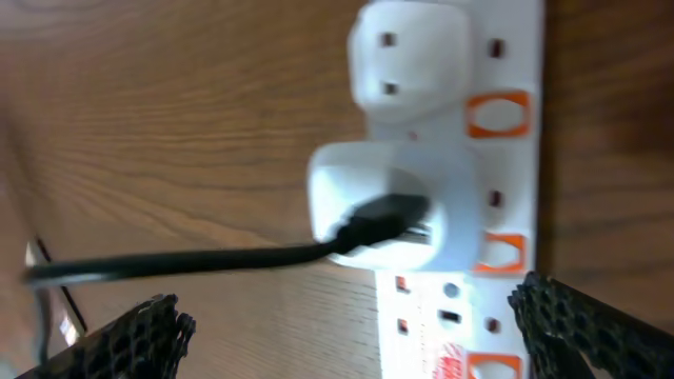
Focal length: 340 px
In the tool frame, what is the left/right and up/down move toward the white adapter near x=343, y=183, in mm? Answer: 4 millimeters to the right; 20 millimeters up
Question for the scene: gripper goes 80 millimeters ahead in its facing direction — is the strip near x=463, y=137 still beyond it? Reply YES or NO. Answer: NO
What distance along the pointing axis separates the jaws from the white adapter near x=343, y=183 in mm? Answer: 43 millimeters
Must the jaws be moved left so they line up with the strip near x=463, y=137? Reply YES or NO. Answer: NO
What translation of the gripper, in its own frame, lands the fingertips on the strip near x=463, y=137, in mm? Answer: 49 millimeters to the right; 35 millimeters up; 54 millimeters forward
